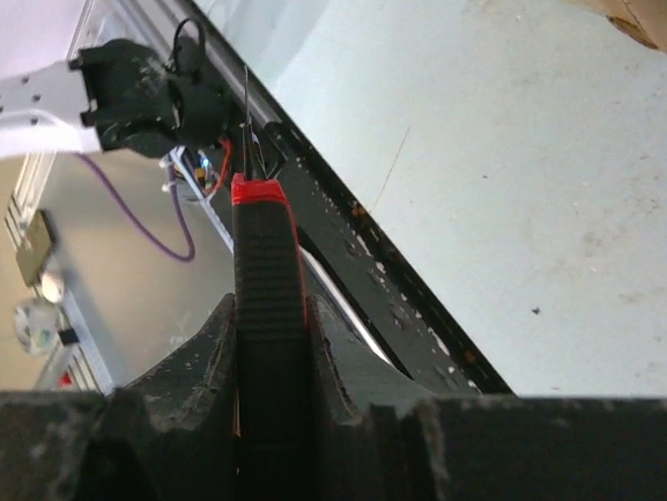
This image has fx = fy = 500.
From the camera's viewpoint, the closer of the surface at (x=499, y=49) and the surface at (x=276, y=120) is the surface at (x=499, y=49).
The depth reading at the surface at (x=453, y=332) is 398 mm.
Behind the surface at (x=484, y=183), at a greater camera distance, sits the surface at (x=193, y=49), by 143 mm.
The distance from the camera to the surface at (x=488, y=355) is 374 mm.
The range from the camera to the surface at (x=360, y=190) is 421 mm.
